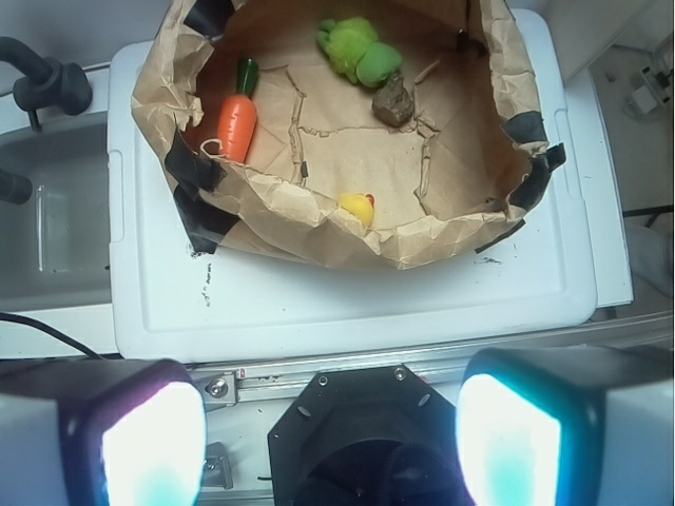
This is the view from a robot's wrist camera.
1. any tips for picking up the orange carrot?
grip it gently around the middle and lift it straight up so it clears the side of the bag.
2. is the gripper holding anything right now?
no, nothing
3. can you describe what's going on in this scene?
an open brown paper bag with black tape on its edges sits on a white plastic surface, with a few small items inside, including a carrot, something green, a brown lump and a little yellow object. there's a grey sink with a dark faucet on the left. the gripper's two glowing fingers are at the bottom of the view.
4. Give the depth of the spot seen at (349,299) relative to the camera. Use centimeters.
29.4 cm
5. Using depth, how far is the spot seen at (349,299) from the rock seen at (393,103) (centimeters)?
16.7 cm
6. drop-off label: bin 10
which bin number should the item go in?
bin 10
